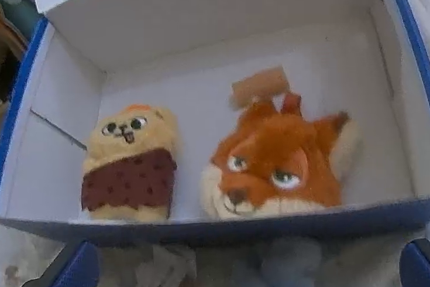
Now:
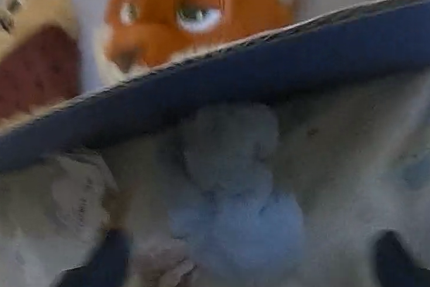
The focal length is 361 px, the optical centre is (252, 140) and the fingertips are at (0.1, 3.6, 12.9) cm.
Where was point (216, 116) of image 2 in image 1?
[289, 241]
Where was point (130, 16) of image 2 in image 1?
[237, 166]
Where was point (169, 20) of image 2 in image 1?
[267, 177]
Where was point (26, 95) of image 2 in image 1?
[136, 196]
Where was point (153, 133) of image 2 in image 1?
[236, 246]
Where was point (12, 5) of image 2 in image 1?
[134, 123]
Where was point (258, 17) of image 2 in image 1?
[322, 188]
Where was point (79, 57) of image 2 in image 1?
[178, 176]
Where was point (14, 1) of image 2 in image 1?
[136, 121]
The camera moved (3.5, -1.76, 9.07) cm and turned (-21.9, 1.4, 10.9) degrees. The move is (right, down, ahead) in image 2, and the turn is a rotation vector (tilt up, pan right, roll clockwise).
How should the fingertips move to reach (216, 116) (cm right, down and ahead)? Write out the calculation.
Match in image 1: (289, 241)
Lens distortion: small
Corrected for the turn = (289, 241) rotated by (21.9, -1.4, -10.9) degrees = (284, 93)
Shift in x = 284 − 216 = 68 px
Pixels from centre = 284 − 252 = 32 px
Depth = (focal length × move right − pixels from centre × move ahead) ÷ shift = (361 × 3.5 − 32 × 9.07) ÷ 68 = (1263.5 − 290.24) ÷ 68 = 973.26 ÷ 68 = 14.3 cm
Right of the camera = (x − centre x) × depth ÷ focal length = (216 − 252) × 14.3 ÷ 361 = -1.4 cm
Down from the camera = (y − centre y) × depth ÷ focal length = (116 − 140) × 14.3 ÷ 361 = -1.0 cm
From the fingertips = (right, down, depth) − fingertips = (-1.4, -1.0, 14.3) − (0.1, 3.6, 12.9) = (-1.5, -4.6, 1.4) cm
Would the fingertips close on that exact spot? no
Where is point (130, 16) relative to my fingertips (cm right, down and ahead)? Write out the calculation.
Match in image 1: (237, 166)
Lens distortion: too large to triangulate
Estimated depth ≈ 15.7 cm
Right of the camera ≈ -5.8 cm
Down from the camera ≈ -5.9 cm
From the fingertips = (right, down, depth) − fingertips = (-5.8, -5.9, 15.7) − (0.1, 3.6, 12.9) = (-5.9, -9.5, 2.8) cm
Would the fingertips close on that exact spot? no
